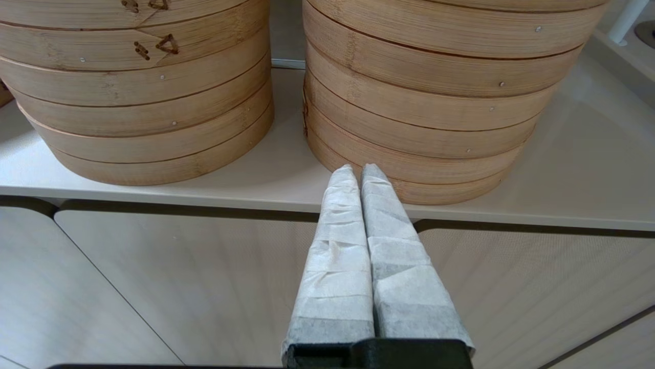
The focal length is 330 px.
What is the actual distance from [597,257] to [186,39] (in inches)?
17.71

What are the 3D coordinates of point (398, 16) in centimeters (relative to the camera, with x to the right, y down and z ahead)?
(4.4, -10.8, 20.9)

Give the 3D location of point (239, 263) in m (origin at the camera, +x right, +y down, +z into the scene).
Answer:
(-0.107, 0.092, 0.389)

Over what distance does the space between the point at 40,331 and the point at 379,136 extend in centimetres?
69.5

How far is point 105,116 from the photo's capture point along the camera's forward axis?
27.9 centimetres

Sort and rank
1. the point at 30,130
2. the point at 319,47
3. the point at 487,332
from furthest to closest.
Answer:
the point at 487,332
the point at 30,130
the point at 319,47

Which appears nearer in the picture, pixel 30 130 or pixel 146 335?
pixel 30 130

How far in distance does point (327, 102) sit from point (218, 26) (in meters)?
0.11

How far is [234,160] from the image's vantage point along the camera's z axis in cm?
36.8

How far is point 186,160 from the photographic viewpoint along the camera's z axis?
332 millimetres

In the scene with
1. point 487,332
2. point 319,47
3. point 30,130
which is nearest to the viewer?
point 319,47

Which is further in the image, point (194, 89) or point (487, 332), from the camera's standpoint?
point (487, 332)

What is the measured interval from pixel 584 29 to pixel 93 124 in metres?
0.38

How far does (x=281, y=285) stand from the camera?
0.42m

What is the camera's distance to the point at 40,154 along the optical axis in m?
0.35

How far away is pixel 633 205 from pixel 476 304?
0.21m

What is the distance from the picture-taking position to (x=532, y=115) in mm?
259

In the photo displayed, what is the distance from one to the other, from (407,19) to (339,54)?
0.06 m

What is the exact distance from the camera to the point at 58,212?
0.34 meters

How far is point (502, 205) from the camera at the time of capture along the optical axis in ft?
1.01

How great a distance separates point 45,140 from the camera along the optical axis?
12.63 inches

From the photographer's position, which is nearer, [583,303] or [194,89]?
[194,89]

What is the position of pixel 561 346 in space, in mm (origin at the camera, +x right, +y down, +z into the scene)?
(397, 275, 557)
